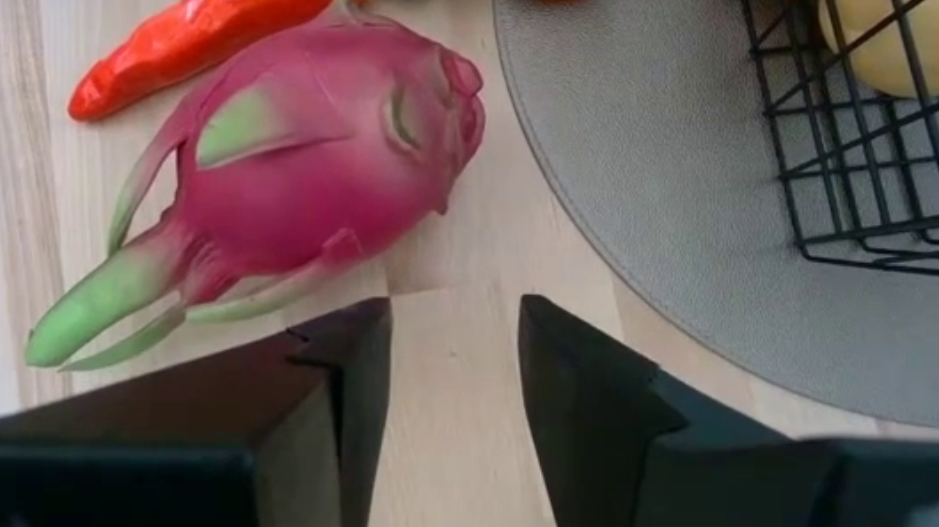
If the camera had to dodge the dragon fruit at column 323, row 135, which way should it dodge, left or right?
right
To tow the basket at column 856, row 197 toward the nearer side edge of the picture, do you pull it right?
yes
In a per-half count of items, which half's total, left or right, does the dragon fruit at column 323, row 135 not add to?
right
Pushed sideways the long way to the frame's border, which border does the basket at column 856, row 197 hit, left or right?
left
